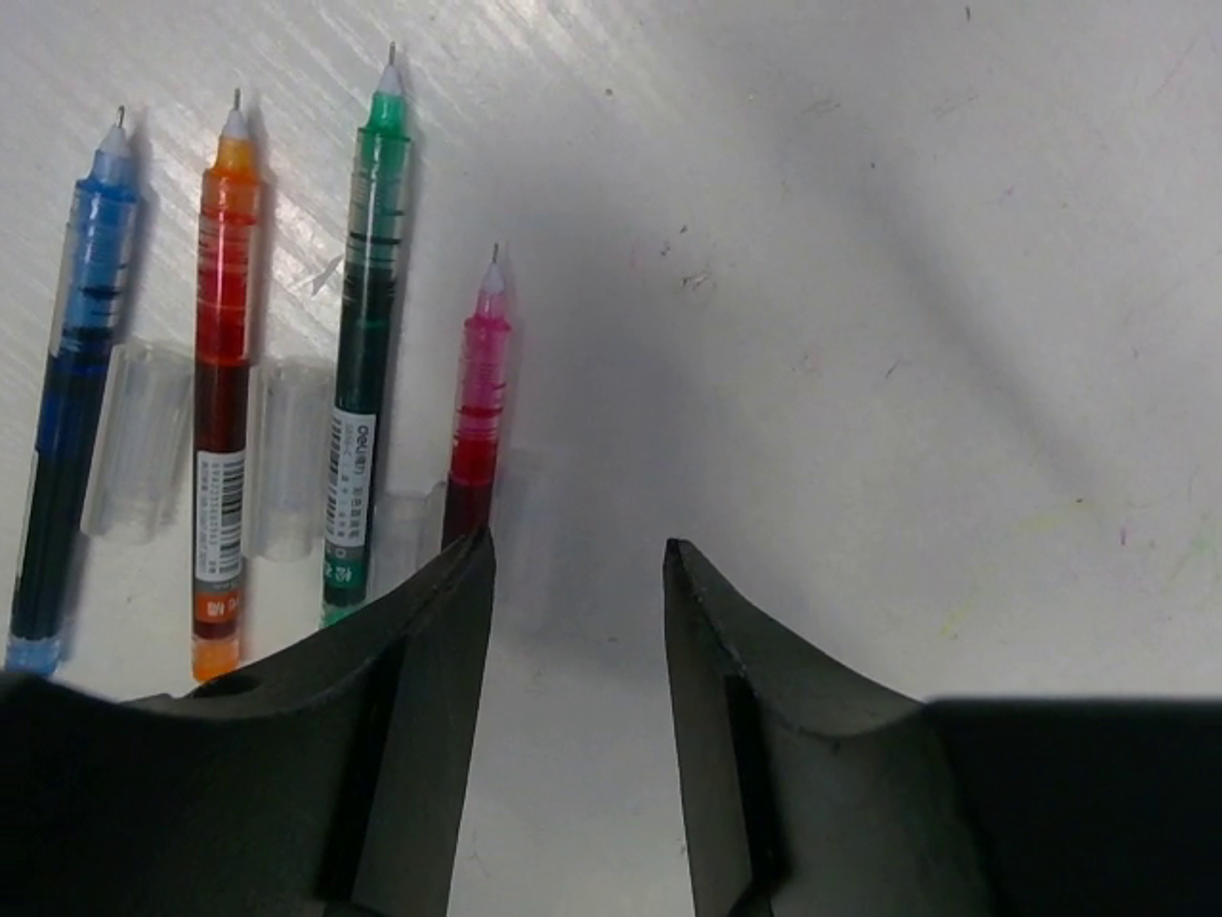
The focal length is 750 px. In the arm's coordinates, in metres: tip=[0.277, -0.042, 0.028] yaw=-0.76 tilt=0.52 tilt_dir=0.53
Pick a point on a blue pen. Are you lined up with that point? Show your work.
Blue pen: at (90, 276)
Going straight down, the gripper lands at: (568, 508)
Error right in the image ~ -0.085 m
Error up in the image ~ 0.053 m
Image right, in the arm's axes = (cos(yaw), sin(yaw)) = (cos(-0.76), sin(-0.76)) = (0.725, -0.689)
Image up, in the arm's axes = (-sin(yaw), cos(yaw)) = (0.689, 0.725)
Move = error right * image right + error up * image up = -0.085 * (0.725, -0.689) + 0.053 * (0.689, 0.725) = (-0.025, 0.097) m
Target = tip + move = (0.277, -0.042) + (-0.025, 0.097) = (0.252, 0.055) m
Length of the move = sqrt((-0.025)**2 + 0.097**2) = 0.100 m
Lined up (within 0.02 m)? 0.100 >= 0.02, so no
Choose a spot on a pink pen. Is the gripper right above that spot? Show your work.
Pink pen: at (485, 333)
Going straight down, the gripper lands at: (568, 508)
Error right in the image ~ -0.016 m
Error up in the image ~ 0.041 m
Image right, in the arm's axes = (cos(yaw), sin(yaw)) = (cos(-0.76), sin(-0.76)) = (0.725, -0.689)
Image up, in the arm's axes = (-sin(yaw), cos(yaw)) = (0.689, 0.725)
Move = error right * image right + error up * image up = -0.016 * (0.725, -0.689) + 0.041 * (0.689, 0.725) = (0.017, 0.041) m
Target = tip + move = (0.277, -0.042) + (0.017, 0.041) = (0.294, -0.001) m
Length of the move = sqrt(0.017**2 + 0.041**2) = 0.044 m
Lined up (within 0.02 m)? 0.044 >= 0.02, so no
